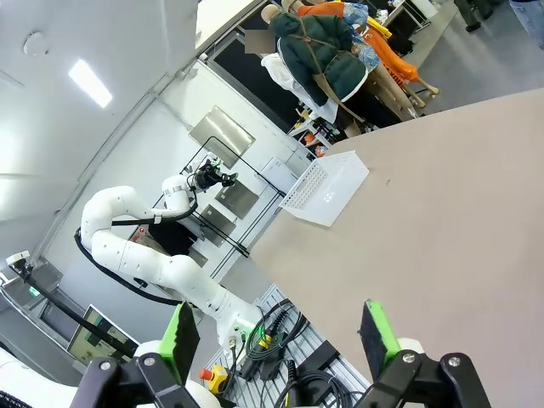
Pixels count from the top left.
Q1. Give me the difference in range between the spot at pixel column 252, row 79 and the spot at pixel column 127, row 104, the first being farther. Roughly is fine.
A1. 3 feet.

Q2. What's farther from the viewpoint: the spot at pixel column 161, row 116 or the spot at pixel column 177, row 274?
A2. The spot at pixel column 161, row 116.

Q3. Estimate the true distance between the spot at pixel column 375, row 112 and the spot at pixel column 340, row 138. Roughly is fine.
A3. 4 feet.

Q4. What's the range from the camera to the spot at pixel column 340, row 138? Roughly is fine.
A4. 10 feet.

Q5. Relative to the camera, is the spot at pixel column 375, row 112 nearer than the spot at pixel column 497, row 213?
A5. No.

